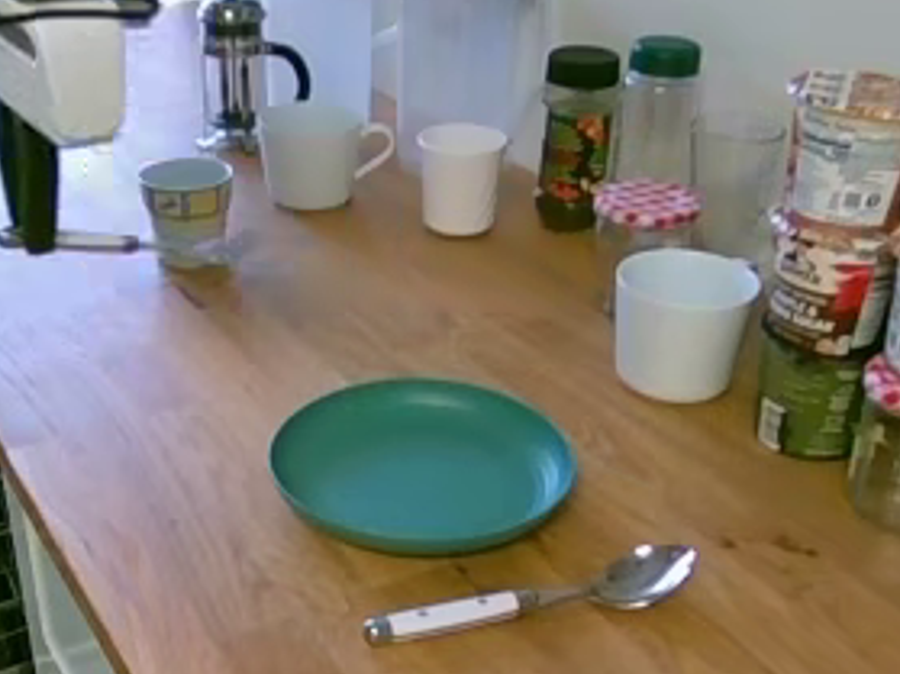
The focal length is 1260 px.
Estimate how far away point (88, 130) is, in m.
0.669
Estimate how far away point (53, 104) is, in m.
0.654
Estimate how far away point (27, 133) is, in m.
0.730
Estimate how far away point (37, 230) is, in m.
0.778
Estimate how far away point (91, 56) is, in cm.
65.2
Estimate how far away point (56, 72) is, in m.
0.645
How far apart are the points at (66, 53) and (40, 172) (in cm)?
12.0
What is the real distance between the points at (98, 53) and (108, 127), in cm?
3.9
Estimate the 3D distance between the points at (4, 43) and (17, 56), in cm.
1.8
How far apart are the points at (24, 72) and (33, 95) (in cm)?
1.5
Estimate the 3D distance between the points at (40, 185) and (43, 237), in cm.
3.7
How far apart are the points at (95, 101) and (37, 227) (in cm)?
13.5
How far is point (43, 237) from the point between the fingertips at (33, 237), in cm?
1.3
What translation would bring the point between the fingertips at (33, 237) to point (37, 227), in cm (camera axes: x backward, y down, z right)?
1.7, -0.3, 0.6
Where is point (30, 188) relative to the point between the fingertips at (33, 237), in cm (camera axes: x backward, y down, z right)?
3.8, -2.2, 0.7
